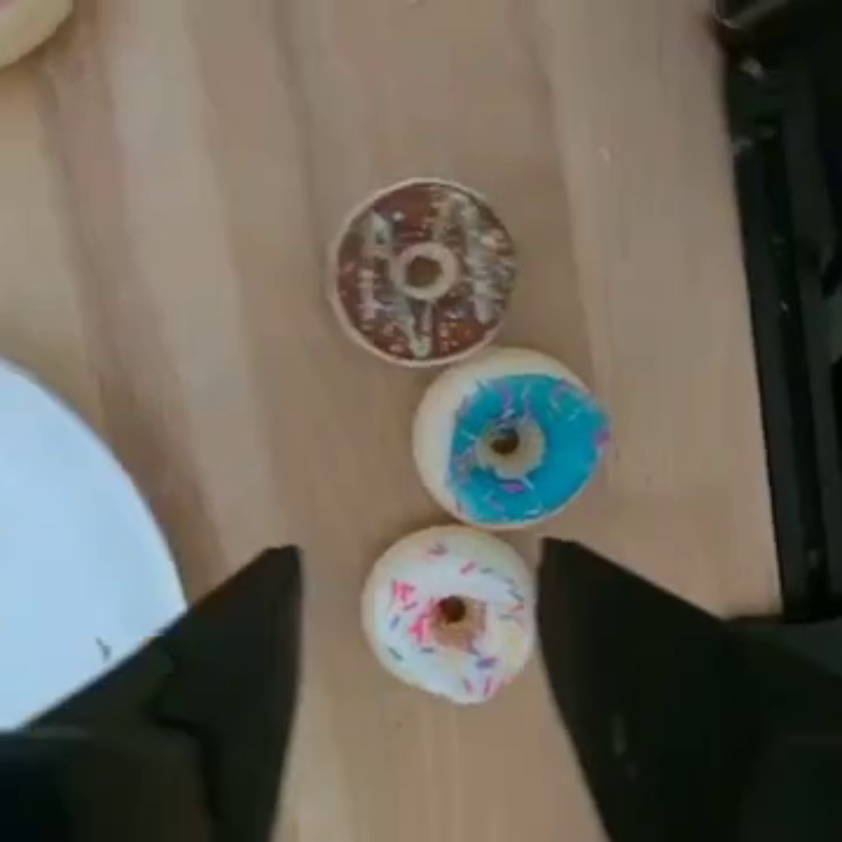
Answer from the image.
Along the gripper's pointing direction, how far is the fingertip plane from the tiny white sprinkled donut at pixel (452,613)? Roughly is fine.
9 centimeters

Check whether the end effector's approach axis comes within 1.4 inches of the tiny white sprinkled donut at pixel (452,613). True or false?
False

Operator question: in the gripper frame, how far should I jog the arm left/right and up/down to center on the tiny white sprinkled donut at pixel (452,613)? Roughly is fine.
Right by 2 centimeters, down by 7 centimeters

